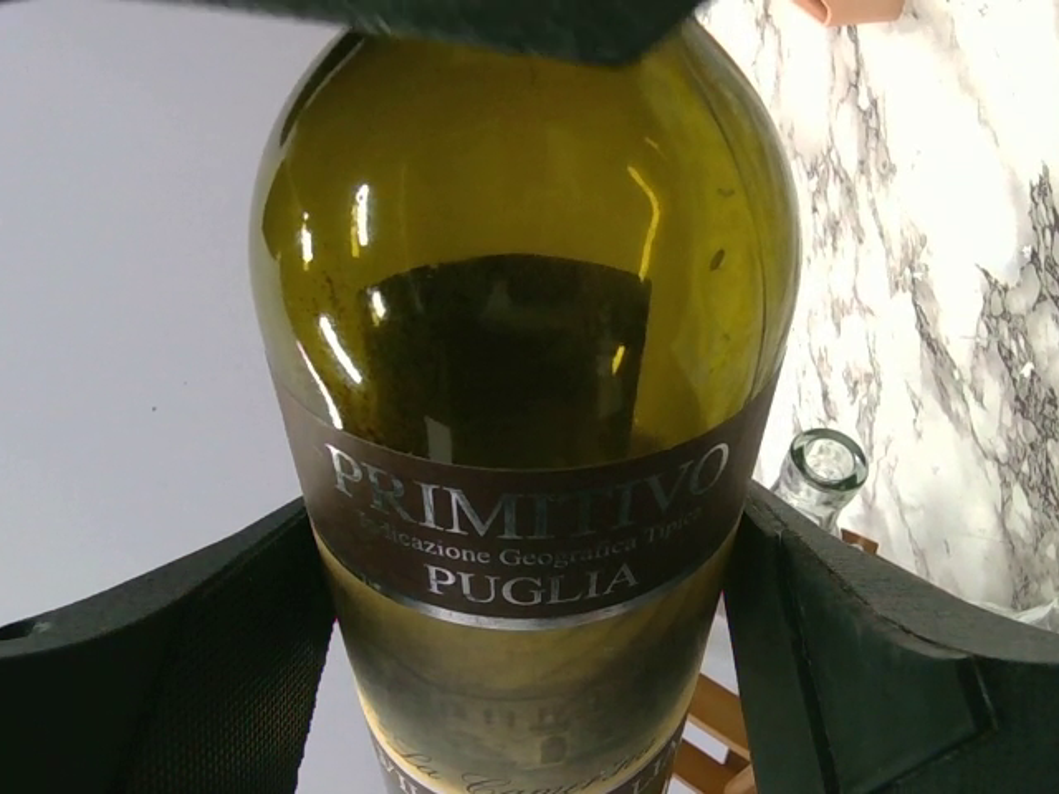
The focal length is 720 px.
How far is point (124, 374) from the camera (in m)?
0.566
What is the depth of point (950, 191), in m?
0.365
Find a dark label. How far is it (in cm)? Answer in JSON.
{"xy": [512, 550], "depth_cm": 8.3}
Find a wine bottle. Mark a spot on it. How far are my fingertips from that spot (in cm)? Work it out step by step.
Where the fingertips would meet: at (533, 496), depth ≈ 14.9 cm
Wine bottle: at (525, 214), depth ≈ 6.7 cm
Ahead = object depth - fingertip depth = 6.7 - 14.9 = -8.2 cm
Right of the fingertips ≈ 0.3 cm
Down from the fingertips ≈ -3.7 cm
Distance = √(ahead² + right² + down²) = √((-8.2)² + 0.3² + (-3.7)²) = 9.0 cm
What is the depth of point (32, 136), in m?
0.544
